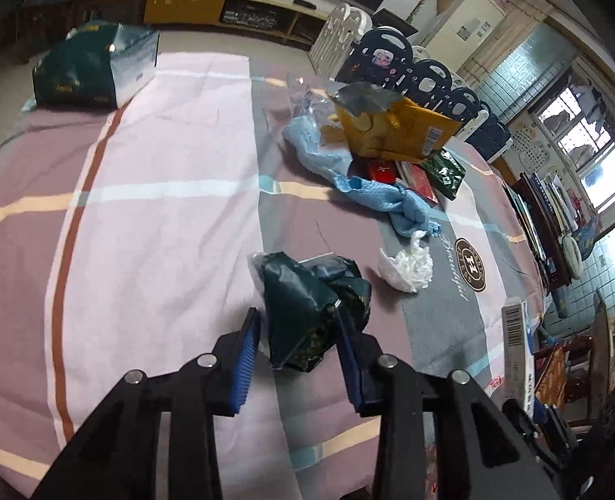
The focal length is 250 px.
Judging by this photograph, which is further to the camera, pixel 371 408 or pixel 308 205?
pixel 308 205

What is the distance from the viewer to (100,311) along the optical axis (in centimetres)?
11.1

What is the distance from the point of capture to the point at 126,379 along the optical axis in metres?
0.06

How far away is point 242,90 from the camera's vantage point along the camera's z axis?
0.26 m

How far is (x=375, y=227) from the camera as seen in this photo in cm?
24.0

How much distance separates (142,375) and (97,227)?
0.13m

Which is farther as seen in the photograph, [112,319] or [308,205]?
[308,205]

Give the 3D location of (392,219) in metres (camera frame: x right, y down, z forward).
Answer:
(0.090, -0.032, 0.251)

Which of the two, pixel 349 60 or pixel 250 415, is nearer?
pixel 250 415

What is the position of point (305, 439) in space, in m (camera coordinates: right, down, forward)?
(0.000, 0.124, 0.129)

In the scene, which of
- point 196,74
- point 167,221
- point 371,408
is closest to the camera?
point 371,408

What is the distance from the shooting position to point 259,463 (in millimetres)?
108

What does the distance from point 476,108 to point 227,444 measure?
2.19 metres

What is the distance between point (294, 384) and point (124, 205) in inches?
6.87

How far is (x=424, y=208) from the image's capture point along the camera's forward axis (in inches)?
9.00

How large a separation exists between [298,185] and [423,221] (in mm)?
128

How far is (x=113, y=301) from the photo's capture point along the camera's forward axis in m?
0.12

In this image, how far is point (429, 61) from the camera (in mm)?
1055

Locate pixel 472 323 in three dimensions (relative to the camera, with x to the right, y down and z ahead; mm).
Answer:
(205, 89, 250)

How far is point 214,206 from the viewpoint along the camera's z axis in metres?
0.18

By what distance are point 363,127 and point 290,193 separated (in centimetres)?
9.8

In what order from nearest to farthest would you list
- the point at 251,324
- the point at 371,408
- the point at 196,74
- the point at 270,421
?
the point at 371,408, the point at 251,324, the point at 270,421, the point at 196,74

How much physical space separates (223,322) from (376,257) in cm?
14.4
